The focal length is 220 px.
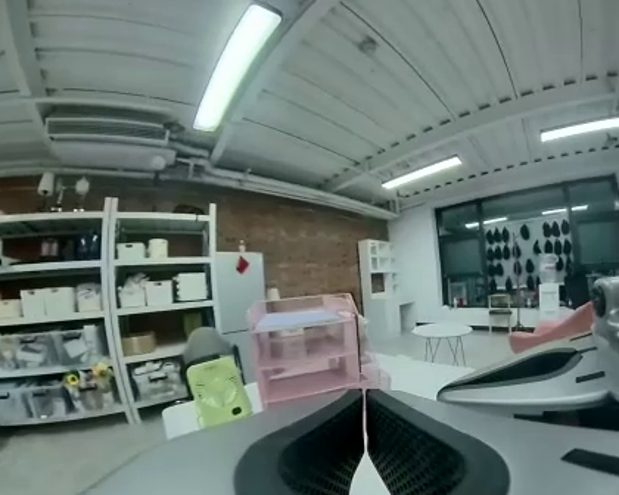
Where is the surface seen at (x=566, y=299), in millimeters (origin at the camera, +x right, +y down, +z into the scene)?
(4066, 706, 2041)

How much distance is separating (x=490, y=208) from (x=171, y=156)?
497.0 centimetres

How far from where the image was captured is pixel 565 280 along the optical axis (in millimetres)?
1379

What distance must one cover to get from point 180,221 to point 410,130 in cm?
277.7

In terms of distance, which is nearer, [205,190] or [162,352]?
[162,352]

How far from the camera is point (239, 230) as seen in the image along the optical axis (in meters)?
3.173

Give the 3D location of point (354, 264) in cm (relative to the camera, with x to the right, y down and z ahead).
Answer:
(85.4, 32.0, 422.2)

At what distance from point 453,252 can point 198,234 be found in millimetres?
4403

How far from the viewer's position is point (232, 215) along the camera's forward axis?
3.156 meters

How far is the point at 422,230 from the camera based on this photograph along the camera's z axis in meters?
4.277

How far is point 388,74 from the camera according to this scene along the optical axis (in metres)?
1.694

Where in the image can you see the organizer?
(308,351)

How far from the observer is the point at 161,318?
2.365 m

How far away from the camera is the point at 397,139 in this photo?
8.718ft

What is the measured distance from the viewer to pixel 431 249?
4077 millimetres

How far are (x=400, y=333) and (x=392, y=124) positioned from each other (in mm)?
3513

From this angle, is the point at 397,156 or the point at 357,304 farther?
the point at 357,304

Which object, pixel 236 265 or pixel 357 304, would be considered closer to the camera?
pixel 236 265
